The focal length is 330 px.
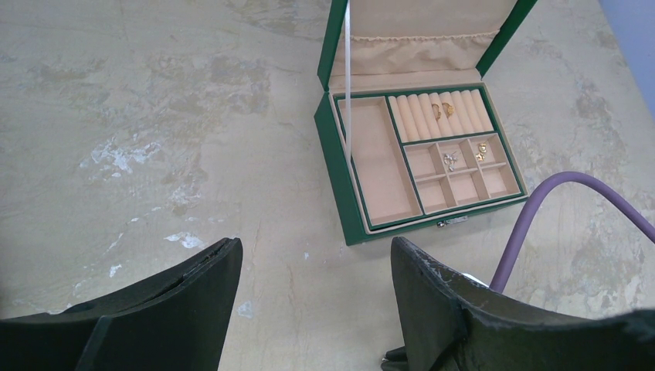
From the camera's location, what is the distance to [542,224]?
18.76 inches

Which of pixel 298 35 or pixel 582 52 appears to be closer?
pixel 298 35

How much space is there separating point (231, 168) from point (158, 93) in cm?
12.3

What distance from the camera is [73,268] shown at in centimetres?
31.2

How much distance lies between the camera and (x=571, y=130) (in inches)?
21.68

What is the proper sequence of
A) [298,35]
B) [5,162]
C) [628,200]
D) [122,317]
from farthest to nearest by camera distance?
1. [628,200]
2. [298,35]
3. [5,162]
4. [122,317]

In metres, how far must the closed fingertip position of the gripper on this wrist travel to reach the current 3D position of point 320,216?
0.244

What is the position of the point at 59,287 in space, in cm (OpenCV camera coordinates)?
(-25.4, 9.1, 30.5)

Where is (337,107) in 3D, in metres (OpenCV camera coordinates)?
(0.006, -0.090, 0.371)

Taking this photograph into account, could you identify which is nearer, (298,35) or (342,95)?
(342,95)

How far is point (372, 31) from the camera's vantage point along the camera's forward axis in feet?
1.123

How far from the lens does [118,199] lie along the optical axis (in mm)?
339

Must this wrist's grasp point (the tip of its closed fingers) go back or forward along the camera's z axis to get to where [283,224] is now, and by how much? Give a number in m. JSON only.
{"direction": "forward", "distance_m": 0.229}

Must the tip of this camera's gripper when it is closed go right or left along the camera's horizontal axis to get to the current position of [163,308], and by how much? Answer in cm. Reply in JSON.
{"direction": "left", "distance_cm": 3.2}

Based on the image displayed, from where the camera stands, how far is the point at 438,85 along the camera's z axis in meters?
0.419

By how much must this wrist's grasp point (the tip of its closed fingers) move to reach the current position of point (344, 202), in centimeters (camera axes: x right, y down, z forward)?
(2.2, -0.9, 22.5)

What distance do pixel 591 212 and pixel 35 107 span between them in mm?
740

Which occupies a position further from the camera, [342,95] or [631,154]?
[631,154]

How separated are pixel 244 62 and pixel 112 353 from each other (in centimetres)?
41.9

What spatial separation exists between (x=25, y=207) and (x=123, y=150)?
0.100 metres

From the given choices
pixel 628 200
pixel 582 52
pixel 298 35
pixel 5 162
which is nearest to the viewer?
pixel 5 162

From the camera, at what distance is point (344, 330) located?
362 mm

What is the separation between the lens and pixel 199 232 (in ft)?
1.152

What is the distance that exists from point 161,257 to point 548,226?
0.509 meters

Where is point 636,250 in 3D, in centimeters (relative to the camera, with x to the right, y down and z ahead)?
(47.1, 9.6, 51.0)

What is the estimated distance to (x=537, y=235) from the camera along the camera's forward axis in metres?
0.468

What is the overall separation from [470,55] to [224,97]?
314mm
